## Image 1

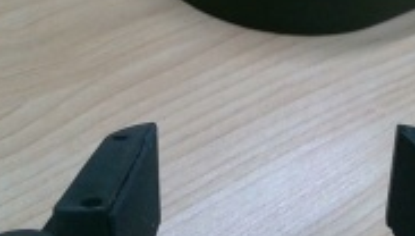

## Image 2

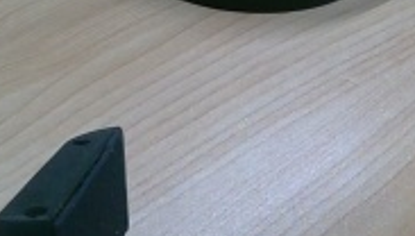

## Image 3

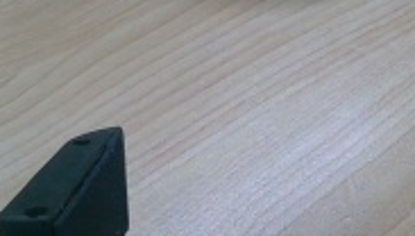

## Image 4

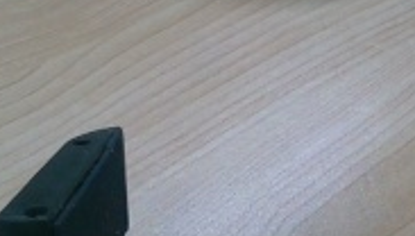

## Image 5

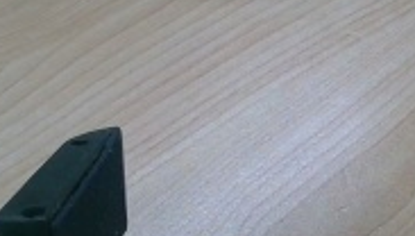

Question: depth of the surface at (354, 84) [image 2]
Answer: About 204 mm

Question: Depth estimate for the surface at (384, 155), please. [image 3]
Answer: About 174 mm

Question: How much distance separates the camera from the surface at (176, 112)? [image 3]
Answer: About 190 mm

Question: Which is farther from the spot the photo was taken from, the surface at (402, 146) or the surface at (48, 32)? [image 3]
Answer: The surface at (48, 32)

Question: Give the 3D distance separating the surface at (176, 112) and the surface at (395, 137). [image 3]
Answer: About 83 mm

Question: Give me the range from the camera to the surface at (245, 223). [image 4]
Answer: About 157 mm

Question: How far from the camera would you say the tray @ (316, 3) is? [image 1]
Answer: About 223 mm

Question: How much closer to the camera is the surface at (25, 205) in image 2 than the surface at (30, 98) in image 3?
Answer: 124 mm

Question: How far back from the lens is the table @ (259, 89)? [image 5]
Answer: About 188 mm

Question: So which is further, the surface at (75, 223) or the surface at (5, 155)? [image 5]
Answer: The surface at (5, 155)

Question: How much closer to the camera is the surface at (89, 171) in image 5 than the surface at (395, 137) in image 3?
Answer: 96 mm

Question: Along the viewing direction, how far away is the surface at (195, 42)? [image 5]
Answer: About 206 mm

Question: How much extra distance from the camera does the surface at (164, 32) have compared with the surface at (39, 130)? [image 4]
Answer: About 36 mm

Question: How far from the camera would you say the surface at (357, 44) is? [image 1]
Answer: About 234 mm

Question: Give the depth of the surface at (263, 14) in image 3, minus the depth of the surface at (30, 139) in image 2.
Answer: 46 mm

